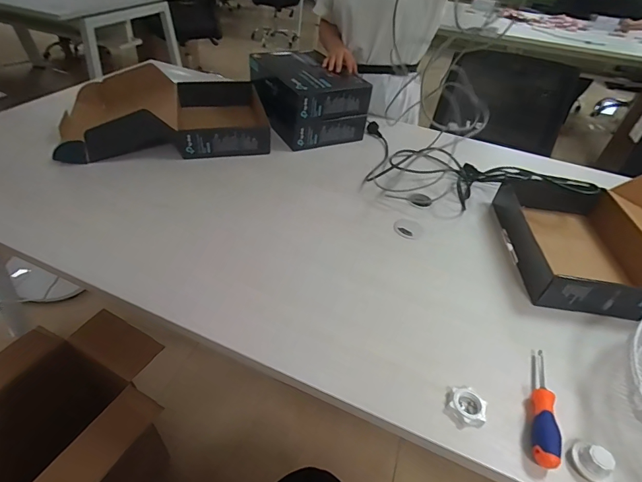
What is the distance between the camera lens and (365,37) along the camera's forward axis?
1.192 metres

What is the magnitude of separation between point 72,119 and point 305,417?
1.197 meters

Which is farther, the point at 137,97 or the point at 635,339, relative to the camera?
the point at 137,97

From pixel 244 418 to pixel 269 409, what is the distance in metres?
0.095

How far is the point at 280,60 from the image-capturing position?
3.752 feet

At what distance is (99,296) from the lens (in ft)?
5.316

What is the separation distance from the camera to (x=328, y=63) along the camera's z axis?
45.05 inches

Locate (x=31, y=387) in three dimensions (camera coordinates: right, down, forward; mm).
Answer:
(-644, 326, 783)

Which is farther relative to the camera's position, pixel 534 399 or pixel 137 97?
pixel 137 97

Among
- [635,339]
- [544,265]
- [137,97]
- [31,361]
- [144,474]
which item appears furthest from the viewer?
[137,97]

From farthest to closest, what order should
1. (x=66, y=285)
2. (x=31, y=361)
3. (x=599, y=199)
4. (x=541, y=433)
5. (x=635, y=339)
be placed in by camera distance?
(x=66, y=285)
(x=599, y=199)
(x=31, y=361)
(x=635, y=339)
(x=541, y=433)

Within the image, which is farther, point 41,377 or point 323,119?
point 323,119

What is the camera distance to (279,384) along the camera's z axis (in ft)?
4.384

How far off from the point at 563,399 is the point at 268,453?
1027 millimetres

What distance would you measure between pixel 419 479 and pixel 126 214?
1.287 metres

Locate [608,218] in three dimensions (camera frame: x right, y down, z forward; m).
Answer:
(0.654, -0.048, 0.882)

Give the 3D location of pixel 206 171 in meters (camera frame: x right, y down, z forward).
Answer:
(-0.329, -0.196, 1.050)

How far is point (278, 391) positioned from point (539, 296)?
3.117ft

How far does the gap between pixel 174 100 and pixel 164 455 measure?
44.05 inches

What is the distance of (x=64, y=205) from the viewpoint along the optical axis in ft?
3.962

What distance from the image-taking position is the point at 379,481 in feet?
3.825

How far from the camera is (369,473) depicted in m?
1.189

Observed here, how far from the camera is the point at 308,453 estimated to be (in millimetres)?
1258
